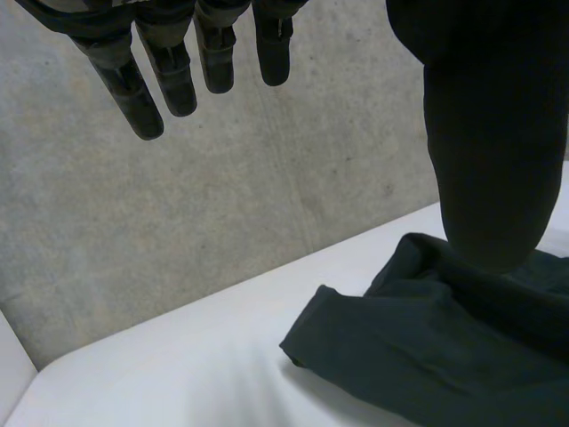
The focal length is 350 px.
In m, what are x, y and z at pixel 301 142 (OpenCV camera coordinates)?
(0.034, -0.150, 0.712)

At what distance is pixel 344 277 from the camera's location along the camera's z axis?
2.086 ft

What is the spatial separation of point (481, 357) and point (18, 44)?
767 millimetres

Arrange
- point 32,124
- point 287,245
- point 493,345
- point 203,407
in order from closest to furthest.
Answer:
point 493,345
point 203,407
point 32,124
point 287,245

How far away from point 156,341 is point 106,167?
319mm

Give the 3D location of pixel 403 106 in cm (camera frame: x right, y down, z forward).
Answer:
(25.8, -24.1, 76.0)

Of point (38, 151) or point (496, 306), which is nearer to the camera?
point (496, 306)

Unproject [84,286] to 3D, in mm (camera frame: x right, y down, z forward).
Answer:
(-374, 131, 647)

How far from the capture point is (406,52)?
0.741 metres

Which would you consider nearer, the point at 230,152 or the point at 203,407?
the point at 203,407

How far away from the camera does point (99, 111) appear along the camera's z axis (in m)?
0.599

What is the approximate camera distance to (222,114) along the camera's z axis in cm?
65.7

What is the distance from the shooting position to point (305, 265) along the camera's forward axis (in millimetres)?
720

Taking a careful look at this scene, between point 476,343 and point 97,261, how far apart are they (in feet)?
2.030

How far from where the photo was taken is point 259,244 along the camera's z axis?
726mm

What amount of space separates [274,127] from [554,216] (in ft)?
1.706

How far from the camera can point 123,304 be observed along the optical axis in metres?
0.672

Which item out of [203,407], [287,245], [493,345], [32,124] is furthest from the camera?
[287,245]

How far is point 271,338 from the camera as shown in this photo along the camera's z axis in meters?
0.534

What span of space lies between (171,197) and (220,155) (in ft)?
0.400

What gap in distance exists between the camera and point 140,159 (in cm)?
63.2

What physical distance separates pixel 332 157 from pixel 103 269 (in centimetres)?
50.0

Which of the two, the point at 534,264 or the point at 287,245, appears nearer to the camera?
the point at 534,264
